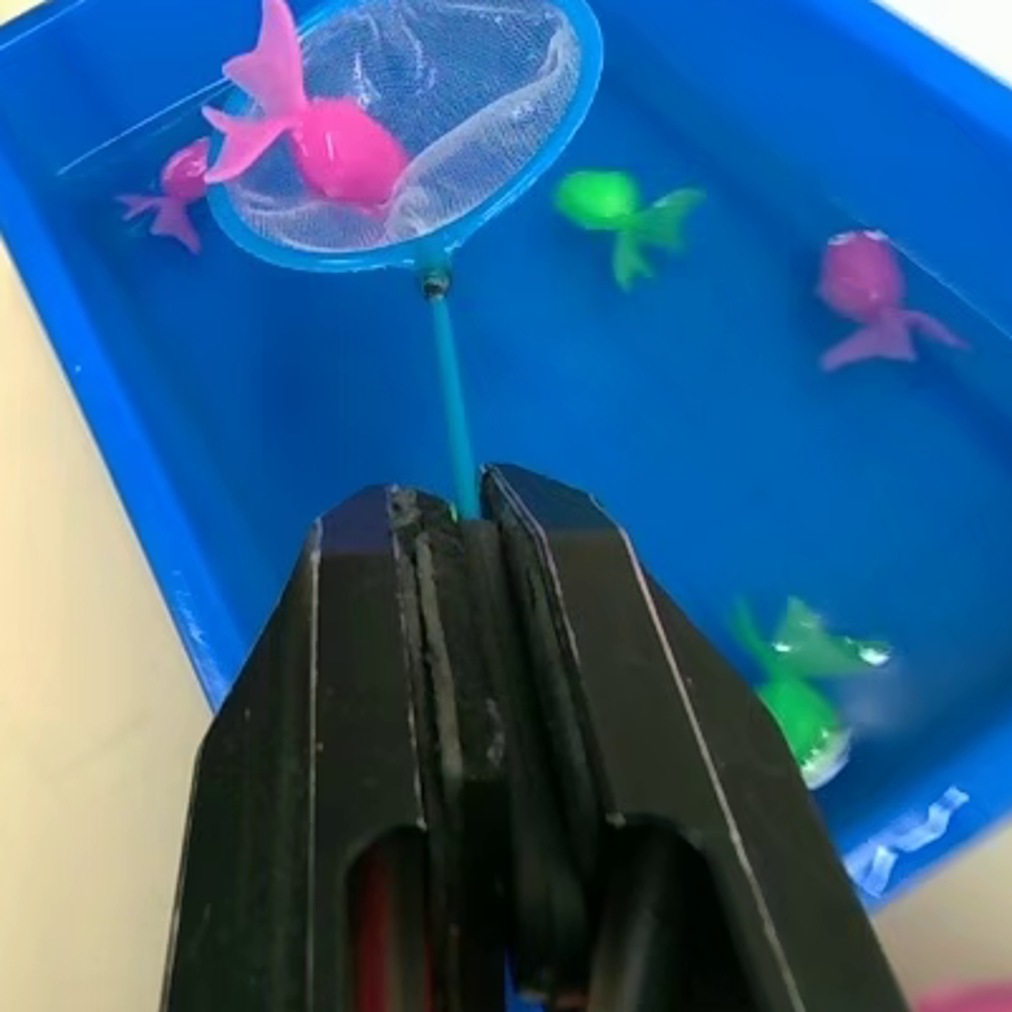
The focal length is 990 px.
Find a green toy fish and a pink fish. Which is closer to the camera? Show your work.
Green toy fish: pixel (806, 652), depth ≈ 19.7 cm
Pink fish: pixel (864, 281), depth ≈ 22.3 cm
Comparison: 19.7 < 22.3
Answer: green toy fish
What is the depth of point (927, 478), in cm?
20.9
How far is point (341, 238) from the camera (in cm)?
18.5
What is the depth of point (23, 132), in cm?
30.6
